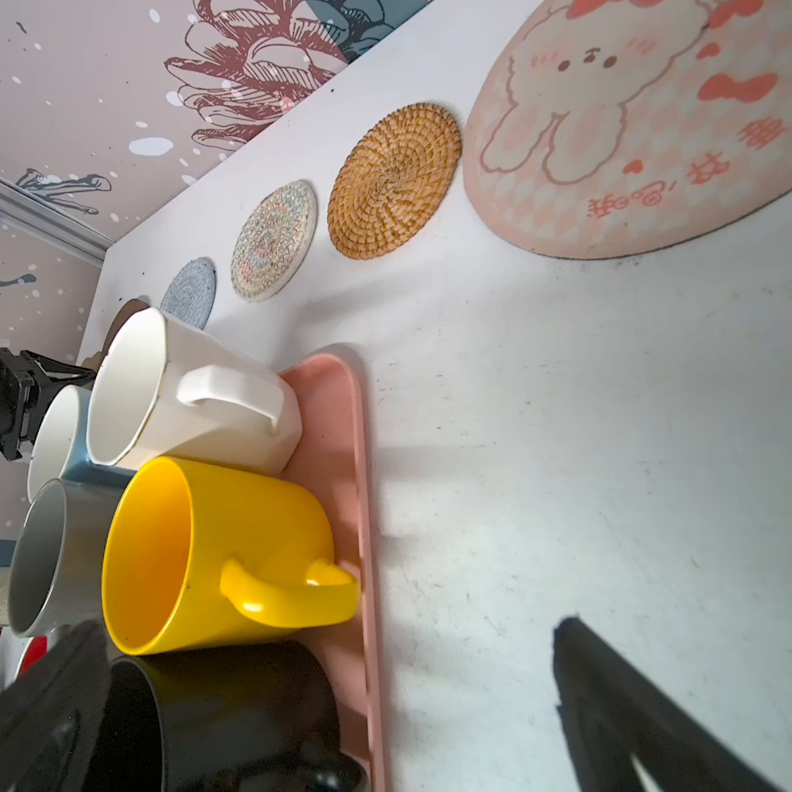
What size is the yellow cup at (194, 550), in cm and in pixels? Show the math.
Real size ≈ 11.7 cm
Edges: (104, 561), (332, 535)
Size in pixels = √((332 - 104)² + (561 - 535)²) = 229 px
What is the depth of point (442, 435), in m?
0.235
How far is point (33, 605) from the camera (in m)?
0.267
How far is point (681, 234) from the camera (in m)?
0.184
